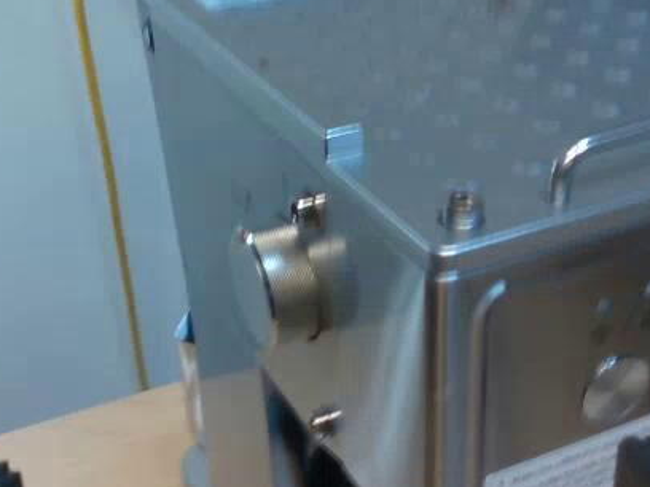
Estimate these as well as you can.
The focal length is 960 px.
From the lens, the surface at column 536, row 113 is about 24.8 centimetres away.
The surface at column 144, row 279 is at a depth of 115.4 centimetres.
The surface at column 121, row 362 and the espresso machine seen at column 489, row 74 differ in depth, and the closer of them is the espresso machine seen at column 489, row 74.
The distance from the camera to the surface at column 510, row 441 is 22.5 centimetres.
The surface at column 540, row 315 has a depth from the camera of 21.1 centimetres.
